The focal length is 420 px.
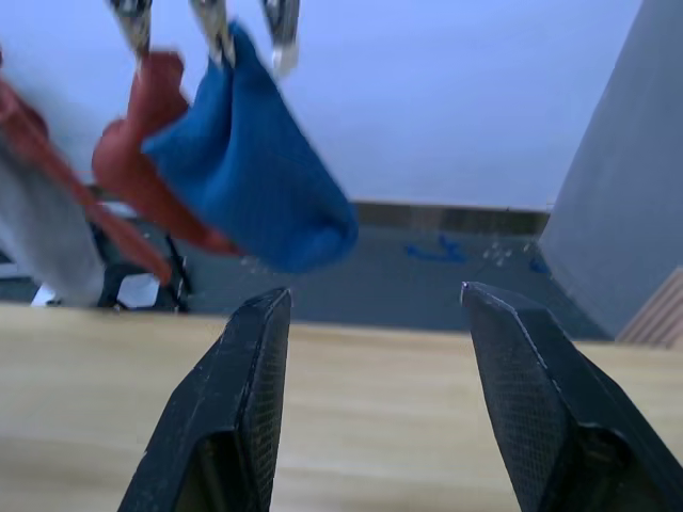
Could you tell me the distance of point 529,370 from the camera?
0.067m

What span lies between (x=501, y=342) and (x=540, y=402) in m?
0.018

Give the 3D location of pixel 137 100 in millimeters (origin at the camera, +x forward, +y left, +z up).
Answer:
(249, 125, 93)

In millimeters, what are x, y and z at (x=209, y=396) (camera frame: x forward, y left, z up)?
(63, 20, -21)

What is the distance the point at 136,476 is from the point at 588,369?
6.7cm

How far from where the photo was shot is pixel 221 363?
0.068 m

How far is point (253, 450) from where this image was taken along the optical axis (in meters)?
0.062

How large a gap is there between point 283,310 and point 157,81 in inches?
8.31

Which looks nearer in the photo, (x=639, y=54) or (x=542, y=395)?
(x=542, y=395)

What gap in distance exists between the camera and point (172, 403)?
2.47 inches

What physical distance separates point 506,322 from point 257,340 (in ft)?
0.151

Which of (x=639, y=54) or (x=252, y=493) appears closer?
(x=252, y=493)

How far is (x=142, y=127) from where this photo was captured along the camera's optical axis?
0.258 meters

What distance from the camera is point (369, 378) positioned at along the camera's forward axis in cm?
32.2

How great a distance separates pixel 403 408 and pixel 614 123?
0.913m

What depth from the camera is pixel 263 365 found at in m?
0.069

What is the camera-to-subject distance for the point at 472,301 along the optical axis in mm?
97

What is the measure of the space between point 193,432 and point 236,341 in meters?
0.018

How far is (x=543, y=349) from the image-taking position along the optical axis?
0.067 m

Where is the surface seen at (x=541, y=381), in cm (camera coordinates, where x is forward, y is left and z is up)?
(6.4, -3.1, -2.0)
